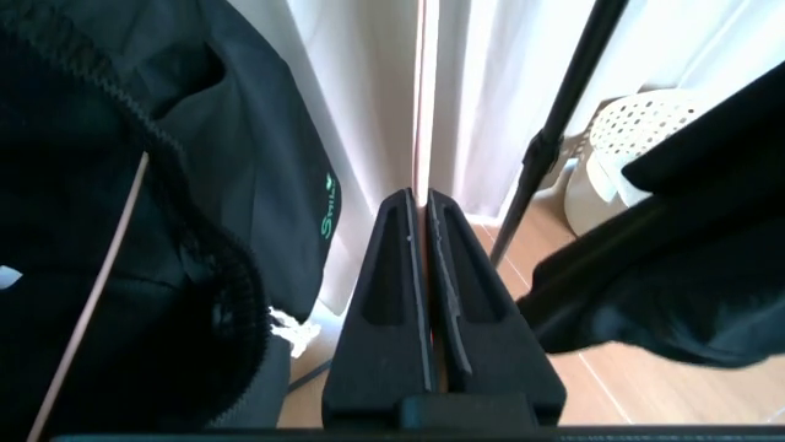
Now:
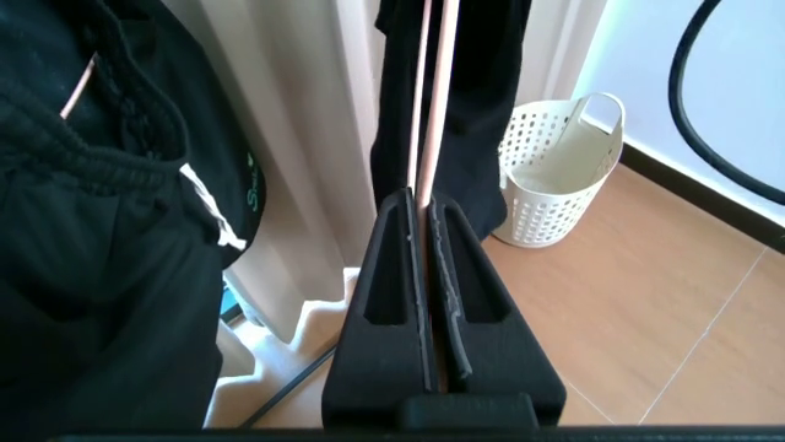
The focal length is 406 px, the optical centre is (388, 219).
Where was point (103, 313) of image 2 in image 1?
out of view
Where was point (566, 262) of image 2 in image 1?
hidden
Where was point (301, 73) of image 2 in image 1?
[400, 71]
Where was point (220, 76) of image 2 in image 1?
[304, 93]
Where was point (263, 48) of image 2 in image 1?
[359, 48]
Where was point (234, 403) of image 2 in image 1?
hidden
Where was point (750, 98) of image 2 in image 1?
out of view
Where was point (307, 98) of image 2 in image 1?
[401, 98]
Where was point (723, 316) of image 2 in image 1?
out of view
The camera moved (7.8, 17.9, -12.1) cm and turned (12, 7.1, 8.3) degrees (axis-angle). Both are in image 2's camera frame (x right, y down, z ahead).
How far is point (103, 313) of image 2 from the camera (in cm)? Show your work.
Same point in image 1: out of view, so can't triangulate
Depth ≈ 29.5 cm
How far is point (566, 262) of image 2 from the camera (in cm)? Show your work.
Same point in image 1: hidden, so can't triangulate
Depth ≈ 131.4 cm
